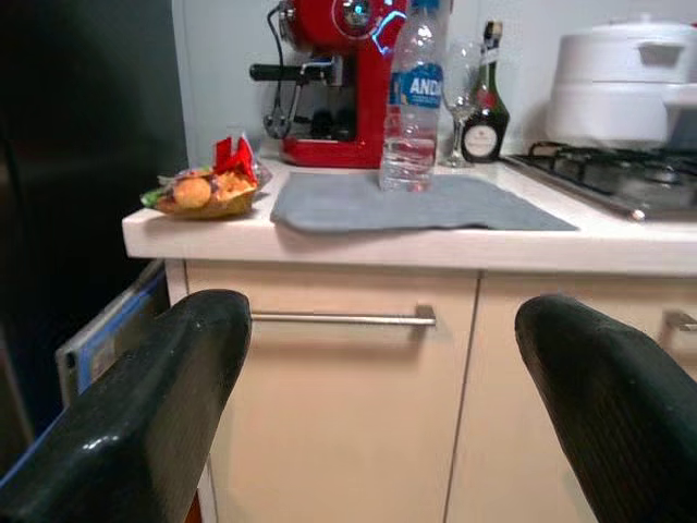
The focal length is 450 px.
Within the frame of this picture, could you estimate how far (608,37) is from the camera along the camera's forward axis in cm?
63.6

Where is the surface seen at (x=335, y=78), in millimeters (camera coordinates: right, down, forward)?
(-21, -306, 737)

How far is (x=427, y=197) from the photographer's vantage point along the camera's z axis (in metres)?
0.490

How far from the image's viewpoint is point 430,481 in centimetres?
52.6

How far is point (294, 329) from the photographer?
1.463 feet

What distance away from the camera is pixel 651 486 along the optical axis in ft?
0.198

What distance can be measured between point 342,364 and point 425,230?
0.170 meters

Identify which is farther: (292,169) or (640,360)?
(292,169)

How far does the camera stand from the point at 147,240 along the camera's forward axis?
402 mm

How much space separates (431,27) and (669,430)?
48.0 centimetres

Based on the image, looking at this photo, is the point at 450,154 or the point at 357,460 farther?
the point at 450,154

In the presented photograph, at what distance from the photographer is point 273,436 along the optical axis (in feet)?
1.648

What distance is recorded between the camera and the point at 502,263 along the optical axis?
0.394 meters

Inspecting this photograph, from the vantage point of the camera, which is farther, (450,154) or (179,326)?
(450,154)

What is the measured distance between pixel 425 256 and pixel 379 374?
0.147 metres

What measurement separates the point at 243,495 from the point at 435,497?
0.232 metres

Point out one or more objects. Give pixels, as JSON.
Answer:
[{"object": "water bottle", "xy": [413, 98]}]

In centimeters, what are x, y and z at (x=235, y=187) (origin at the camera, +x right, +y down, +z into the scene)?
(-9.5, -6.3, 37.6)
